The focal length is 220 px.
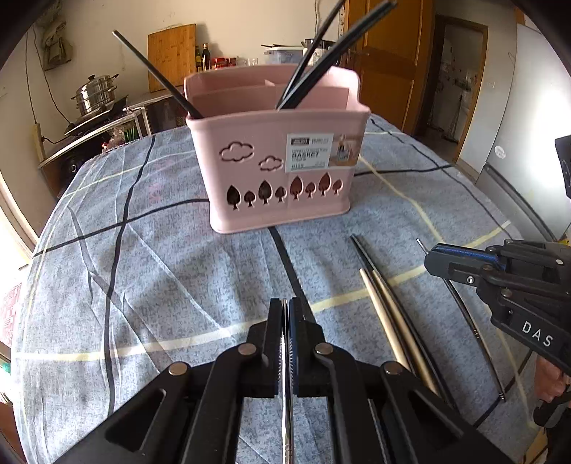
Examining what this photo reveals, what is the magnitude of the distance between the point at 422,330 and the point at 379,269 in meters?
0.064

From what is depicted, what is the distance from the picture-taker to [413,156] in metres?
0.341

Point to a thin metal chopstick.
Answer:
(287, 426)

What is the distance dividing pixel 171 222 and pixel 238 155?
108 mm

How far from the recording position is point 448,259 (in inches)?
4.51

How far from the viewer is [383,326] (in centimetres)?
14.1

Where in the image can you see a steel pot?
(95, 94)

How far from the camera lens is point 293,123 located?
148 millimetres

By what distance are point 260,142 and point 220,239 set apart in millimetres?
93

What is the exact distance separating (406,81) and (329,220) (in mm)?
1711

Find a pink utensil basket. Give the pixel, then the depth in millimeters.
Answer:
(280, 172), 179 millimeters

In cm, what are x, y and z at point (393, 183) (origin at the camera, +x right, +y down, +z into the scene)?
(14.4, -6.6, 27.0)

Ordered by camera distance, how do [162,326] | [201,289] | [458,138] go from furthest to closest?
1. [458,138]
2. [201,289]
3. [162,326]

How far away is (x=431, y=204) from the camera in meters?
0.242

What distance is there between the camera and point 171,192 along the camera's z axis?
0.245 metres

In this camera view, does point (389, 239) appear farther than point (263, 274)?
Yes

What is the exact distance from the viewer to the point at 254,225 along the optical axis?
20.8 centimetres

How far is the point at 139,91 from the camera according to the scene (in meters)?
0.986

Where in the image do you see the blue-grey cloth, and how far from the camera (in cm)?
(160, 251), 18.2 cm

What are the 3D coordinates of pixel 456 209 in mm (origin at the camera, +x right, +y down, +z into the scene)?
(233, -35, 238)
